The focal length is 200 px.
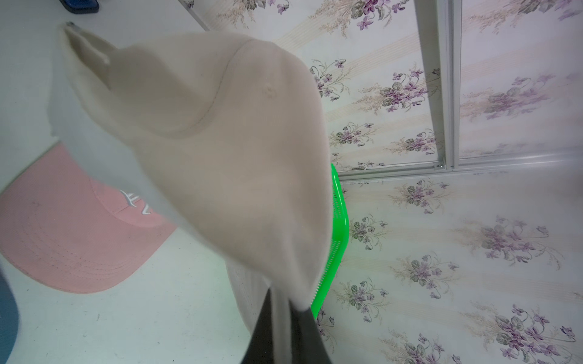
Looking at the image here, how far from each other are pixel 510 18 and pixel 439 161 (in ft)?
1.36

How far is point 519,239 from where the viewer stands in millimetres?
542

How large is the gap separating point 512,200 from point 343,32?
0.64 m

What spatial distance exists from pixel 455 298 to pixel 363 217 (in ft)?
1.08

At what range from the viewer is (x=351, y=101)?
0.55 m

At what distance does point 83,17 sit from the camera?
262mm

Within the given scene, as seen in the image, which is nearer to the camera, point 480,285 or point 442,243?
point 480,285

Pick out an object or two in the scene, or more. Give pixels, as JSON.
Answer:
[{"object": "crown", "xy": [220, 142]}]

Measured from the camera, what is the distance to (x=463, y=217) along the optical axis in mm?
623

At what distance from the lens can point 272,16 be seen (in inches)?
15.63

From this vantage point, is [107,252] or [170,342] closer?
[107,252]

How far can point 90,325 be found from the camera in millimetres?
248

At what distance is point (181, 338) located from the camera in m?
0.33

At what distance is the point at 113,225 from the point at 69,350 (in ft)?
0.46

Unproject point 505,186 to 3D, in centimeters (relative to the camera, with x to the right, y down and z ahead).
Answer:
(63.0, 1.8, 59.2)

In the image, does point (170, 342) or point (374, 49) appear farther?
point (374, 49)

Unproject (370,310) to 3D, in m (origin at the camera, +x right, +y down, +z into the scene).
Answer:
(0.268, 0.400, 0.665)

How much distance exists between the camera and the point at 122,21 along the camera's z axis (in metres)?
0.30
